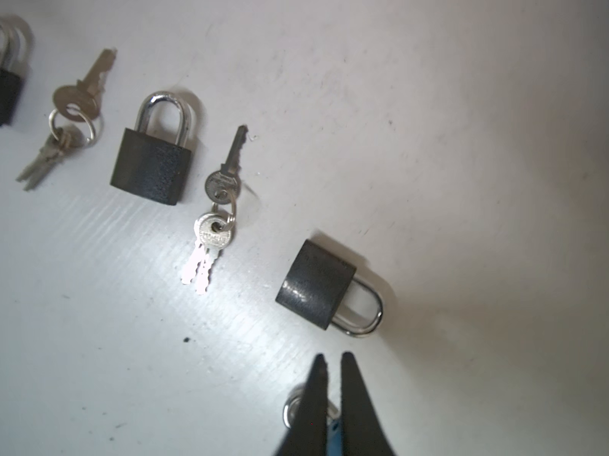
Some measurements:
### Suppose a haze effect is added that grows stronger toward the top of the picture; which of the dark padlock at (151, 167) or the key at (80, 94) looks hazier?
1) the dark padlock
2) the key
2

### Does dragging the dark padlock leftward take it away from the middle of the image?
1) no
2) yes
2

